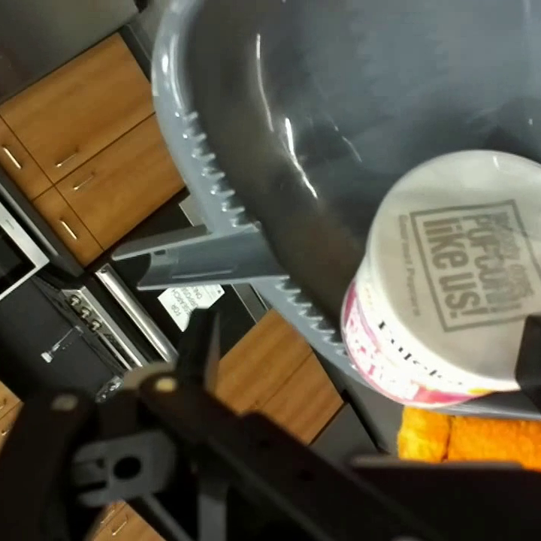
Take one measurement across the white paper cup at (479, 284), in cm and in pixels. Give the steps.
Physical span ≈ 8.2 cm
Edge pixels: (450, 154), (503, 391)
Span in the image = √((503 - 450)² + (391 - 154)²) = 243 px
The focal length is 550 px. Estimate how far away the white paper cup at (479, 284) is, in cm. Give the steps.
Distance = focal length × physical span / span in the image = 550 × 8.2 / 243 = 18.6 cm
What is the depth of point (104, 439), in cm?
10.6
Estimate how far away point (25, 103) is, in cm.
182.1
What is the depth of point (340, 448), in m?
2.79
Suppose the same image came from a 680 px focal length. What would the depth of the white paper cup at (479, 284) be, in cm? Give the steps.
Distance = focal length × physical span / span in the image = 680 × 8.2 / 243 = 22.9 cm
